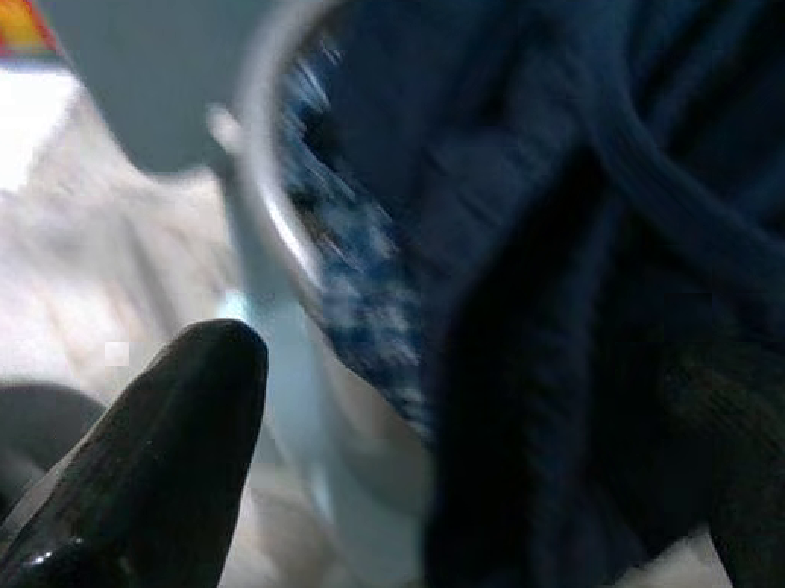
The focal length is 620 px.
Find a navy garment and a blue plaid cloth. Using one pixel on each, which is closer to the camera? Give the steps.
Navy garment: at (608, 146), depth ≈ 10.6 cm
Blue plaid cloth: at (371, 309), depth ≈ 20.0 cm
Comparison: 10.6 < 20.0
Closer: navy garment
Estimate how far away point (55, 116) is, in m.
0.942
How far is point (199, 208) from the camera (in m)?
0.913
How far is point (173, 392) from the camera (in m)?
0.073
